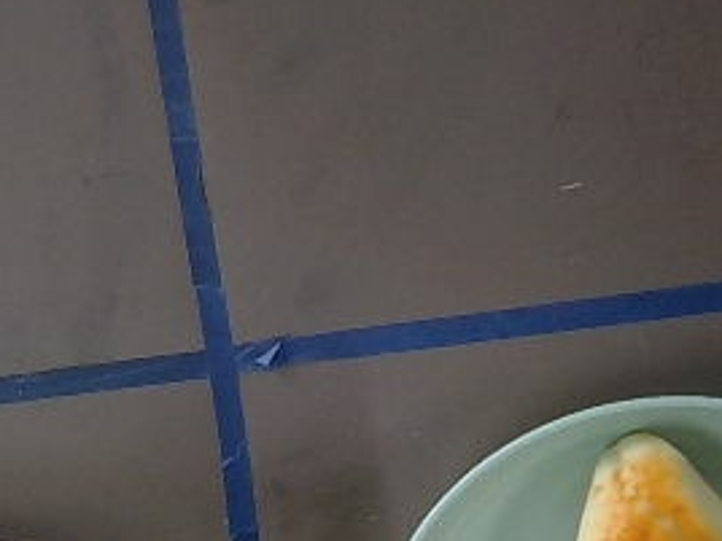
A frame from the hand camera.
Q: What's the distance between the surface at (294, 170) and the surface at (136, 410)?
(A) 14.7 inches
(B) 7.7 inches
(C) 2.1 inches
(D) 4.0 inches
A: (D) 4.0 inches
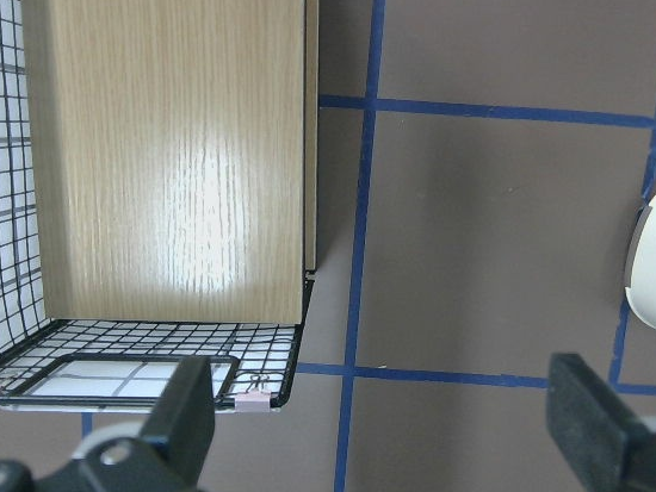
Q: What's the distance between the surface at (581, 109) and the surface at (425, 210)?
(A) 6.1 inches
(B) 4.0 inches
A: (A) 6.1 inches
